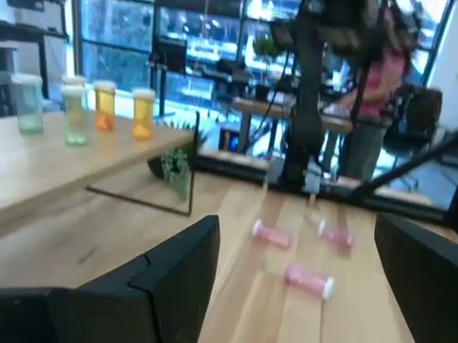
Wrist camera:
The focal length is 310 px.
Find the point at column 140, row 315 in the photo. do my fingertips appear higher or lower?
higher
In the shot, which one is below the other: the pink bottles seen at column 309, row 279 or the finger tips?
the pink bottles seen at column 309, row 279
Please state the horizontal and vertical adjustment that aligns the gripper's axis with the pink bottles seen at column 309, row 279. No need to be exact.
right by 0.04 metres; down by 0.21 metres
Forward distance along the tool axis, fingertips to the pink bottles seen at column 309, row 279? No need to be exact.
around 0.23 metres
